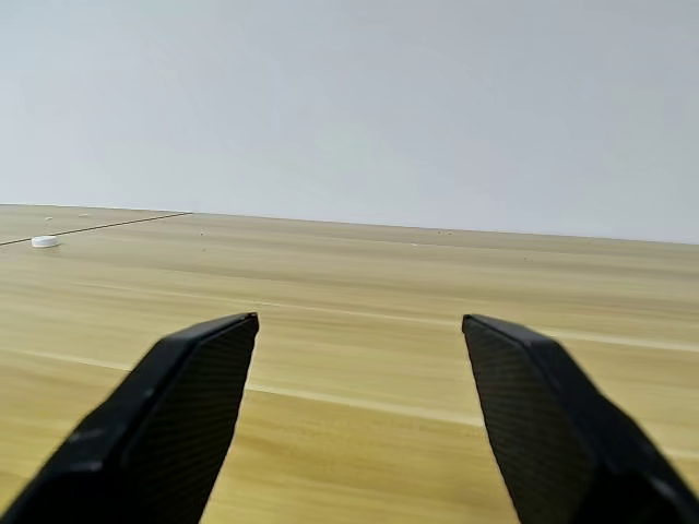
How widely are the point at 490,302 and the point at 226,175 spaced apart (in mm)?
505

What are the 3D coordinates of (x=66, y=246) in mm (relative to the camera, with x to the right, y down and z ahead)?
(-375, -48, 431)

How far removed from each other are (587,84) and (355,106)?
32.7cm

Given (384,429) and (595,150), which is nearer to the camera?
(384,429)

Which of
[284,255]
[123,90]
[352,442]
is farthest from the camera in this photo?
[123,90]

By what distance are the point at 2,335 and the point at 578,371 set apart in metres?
0.330

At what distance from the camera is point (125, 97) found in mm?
573

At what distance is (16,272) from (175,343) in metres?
0.410

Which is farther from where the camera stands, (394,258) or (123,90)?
(123,90)

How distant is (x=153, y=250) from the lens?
1.411ft

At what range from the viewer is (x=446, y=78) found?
48.2cm

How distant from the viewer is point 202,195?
627mm

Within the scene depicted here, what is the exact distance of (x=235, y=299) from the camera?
0.981 feet

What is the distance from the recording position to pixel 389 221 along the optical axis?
591mm

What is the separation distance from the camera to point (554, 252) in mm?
461

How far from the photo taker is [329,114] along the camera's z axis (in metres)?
0.523

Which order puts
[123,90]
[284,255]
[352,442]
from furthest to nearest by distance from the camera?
1. [123,90]
2. [284,255]
3. [352,442]

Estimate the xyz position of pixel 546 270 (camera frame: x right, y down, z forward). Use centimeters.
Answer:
(23.2, -1.6, 39.8)

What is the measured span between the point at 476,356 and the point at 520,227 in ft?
1.753

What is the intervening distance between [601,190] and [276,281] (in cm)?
51.2

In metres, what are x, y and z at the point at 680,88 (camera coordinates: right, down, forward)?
(0.451, -0.268, 0.444)

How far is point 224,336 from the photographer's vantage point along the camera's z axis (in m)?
0.079
